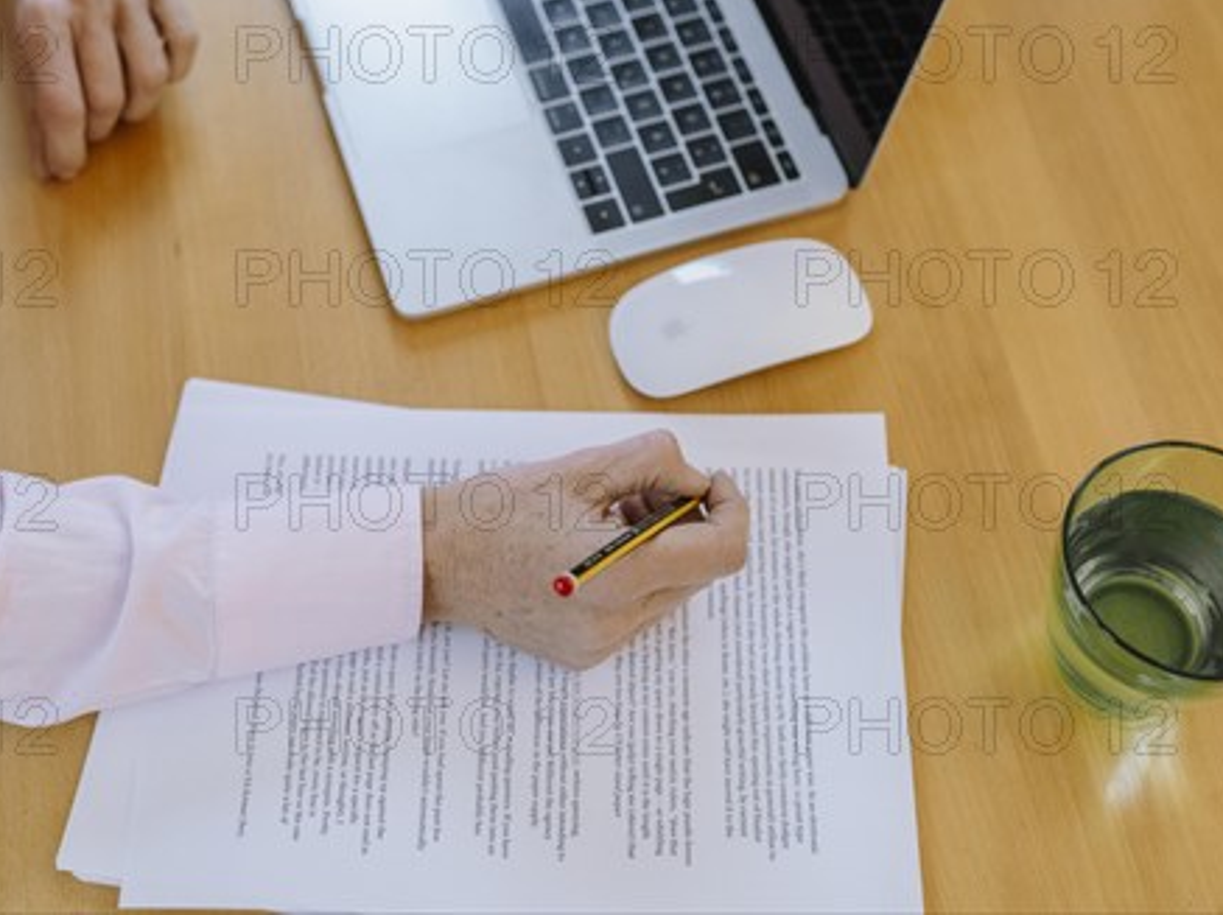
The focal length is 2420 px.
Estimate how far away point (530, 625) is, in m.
0.955
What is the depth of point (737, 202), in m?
1.060
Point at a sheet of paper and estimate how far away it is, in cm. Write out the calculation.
Location: (558, 737)
Opposite edges: (138, 782), (899, 664)
Size in pixels = √((899 - 138)² + (782 - 664)²) = 770 px
Physical size ≈ 30.1 cm
Depth = focal length × physical size / size in pixels = 2420 × 30.1 / 770 = 94.6 cm
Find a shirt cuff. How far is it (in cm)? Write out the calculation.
Location: (317, 577)
Opposite edges: (219, 616), (421, 533)
Size in pixels = √((421 - 219)² + (616 - 533)²) = 218 px
Physical size ≈ 8.7 cm
Depth = focal length × physical size / size in pixels = 2420 × 8.7 / 218 = 96.6 cm
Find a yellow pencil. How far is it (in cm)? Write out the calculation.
Location: (622, 544)
Opposite edges: (555, 589), (698, 496)
Size in pixels = √((698 - 555)² + (589 - 496)²) = 171 px
Physical size ≈ 6.7 cm
Depth = focal length × physical size / size in pixels = 2420 × 6.7 / 171 = 94.8 cm
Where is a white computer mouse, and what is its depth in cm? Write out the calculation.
Location: (737, 314)
Opposite edges: (614, 348), (860, 284)
Size in pixels = √((860 - 614)² + (348 - 284)²) = 254 px
Physical size ≈ 10.9 cm
Depth = focal length × physical size / size in pixels = 2420 × 10.9 / 254 = 103.9 cm
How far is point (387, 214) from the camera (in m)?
1.062
